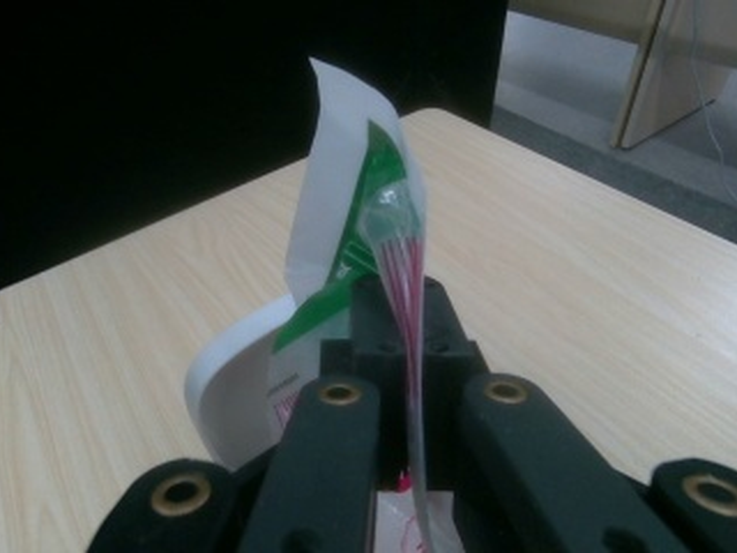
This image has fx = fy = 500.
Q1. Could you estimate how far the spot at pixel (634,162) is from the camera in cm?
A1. About 156.9 centimetres

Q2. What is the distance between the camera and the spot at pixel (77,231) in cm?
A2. About 101.8 centimetres

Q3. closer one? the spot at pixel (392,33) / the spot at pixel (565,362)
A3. The spot at pixel (565,362)

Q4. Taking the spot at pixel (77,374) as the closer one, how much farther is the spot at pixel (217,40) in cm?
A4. About 60.6 centimetres

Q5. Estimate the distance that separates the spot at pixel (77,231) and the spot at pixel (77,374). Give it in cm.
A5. About 78.1 centimetres

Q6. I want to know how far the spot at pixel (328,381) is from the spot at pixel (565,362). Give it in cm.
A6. About 31.2 centimetres

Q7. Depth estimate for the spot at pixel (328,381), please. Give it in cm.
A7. About 7.3 centimetres

